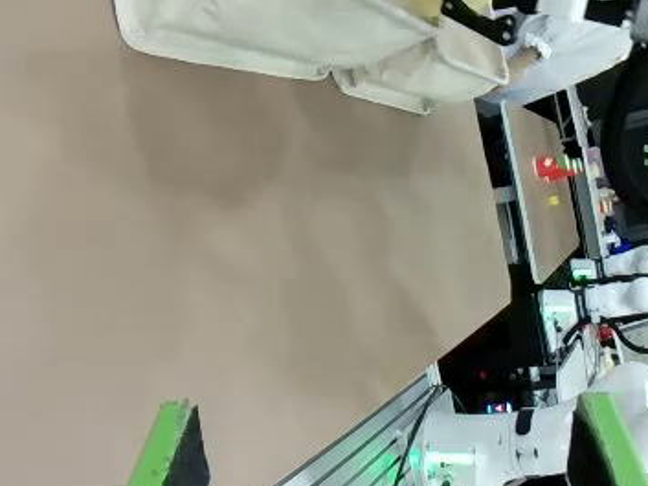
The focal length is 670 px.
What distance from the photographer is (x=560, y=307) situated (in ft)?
6.85

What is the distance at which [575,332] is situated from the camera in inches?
83.96

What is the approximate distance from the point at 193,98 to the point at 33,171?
0.16m

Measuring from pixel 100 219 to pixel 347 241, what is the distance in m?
0.31

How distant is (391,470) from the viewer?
3.118 ft

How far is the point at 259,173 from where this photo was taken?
520 mm

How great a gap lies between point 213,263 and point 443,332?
1.466ft

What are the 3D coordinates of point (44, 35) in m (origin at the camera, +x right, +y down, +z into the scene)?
(-0.160, -0.116, 0.345)

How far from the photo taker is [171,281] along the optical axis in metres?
0.41

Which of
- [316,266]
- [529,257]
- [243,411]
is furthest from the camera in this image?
[529,257]

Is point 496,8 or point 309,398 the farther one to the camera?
point 309,398

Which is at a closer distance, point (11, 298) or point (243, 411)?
point (11, 298)

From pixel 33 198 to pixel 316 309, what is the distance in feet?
0.95

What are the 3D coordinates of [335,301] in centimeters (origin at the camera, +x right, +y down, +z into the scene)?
(0.9, 5.2, 59.0)

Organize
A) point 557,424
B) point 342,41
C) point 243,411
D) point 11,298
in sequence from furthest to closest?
point 557,424
point 342,41
point 243,411
point 11,298

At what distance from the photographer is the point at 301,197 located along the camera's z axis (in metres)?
0.57

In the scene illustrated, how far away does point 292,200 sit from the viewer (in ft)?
1.83

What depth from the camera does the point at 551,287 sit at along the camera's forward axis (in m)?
2.13

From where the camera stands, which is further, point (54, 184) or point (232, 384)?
point (232, 384)

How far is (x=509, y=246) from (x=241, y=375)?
1684 mm

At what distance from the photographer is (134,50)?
413 mm

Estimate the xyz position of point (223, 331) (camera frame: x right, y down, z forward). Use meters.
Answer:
(-0.069, 0.060, 0.448)

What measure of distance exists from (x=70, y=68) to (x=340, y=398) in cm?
35.3
